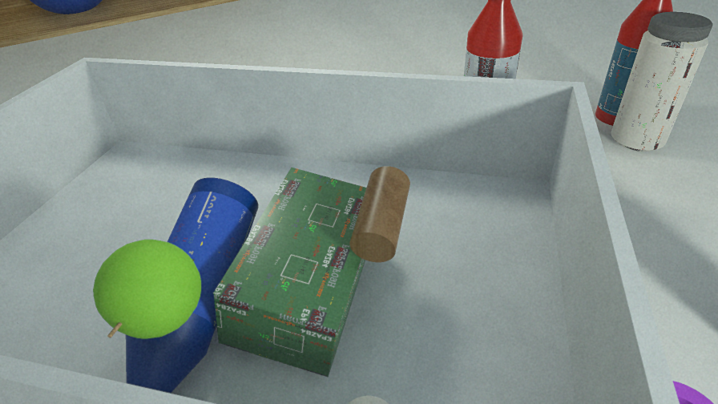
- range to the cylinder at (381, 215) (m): 0.354
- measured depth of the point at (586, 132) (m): 0.393
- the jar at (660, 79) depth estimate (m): 0.515
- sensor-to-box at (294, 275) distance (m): 0.345
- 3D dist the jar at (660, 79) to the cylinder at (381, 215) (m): 0.386
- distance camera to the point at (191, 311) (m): 0.307
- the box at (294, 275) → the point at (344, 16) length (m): 0.860
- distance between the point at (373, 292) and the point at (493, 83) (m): 0.247
